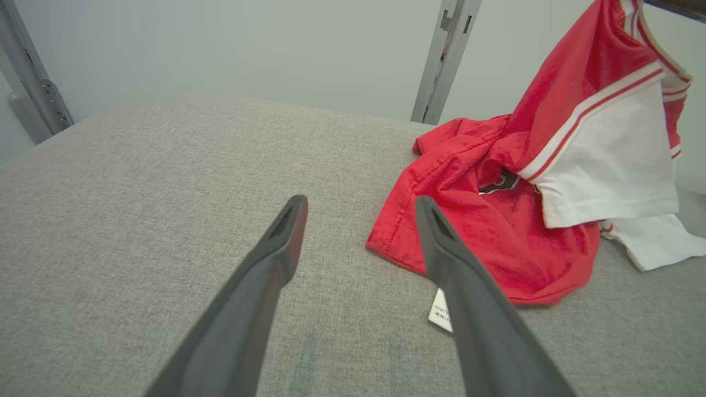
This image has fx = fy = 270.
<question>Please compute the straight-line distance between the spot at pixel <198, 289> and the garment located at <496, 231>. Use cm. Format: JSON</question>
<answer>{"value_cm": 21.0}</answer>
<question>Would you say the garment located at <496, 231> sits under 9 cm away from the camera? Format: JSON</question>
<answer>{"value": false}</answer>
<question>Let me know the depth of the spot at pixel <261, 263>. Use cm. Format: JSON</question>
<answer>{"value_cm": 7.4}</answer>
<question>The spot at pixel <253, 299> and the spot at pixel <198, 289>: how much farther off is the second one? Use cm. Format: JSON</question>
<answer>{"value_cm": 9.9}</answer>
